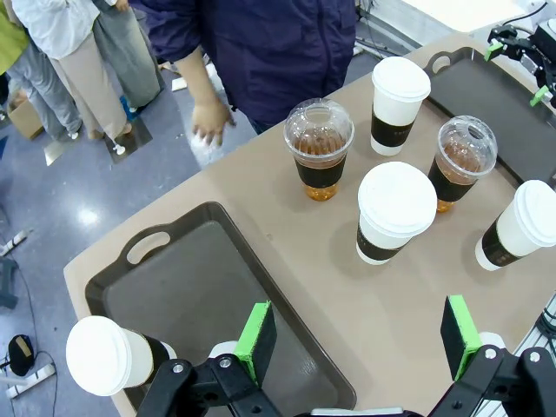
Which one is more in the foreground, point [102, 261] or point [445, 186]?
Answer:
point [445, 186]
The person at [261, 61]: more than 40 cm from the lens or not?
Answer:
yes
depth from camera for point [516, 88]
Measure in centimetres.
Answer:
approx. 58.5 cm
